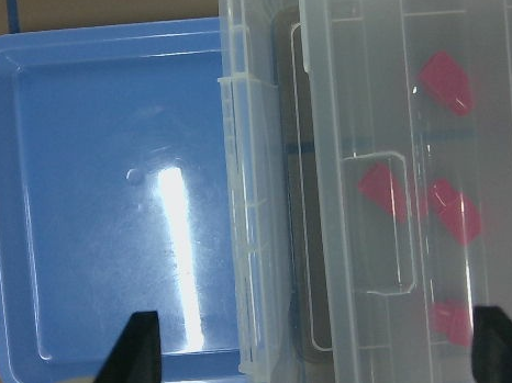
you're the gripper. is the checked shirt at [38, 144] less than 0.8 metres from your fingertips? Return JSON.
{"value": null}

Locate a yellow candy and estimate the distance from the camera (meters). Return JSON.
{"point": null, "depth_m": null}

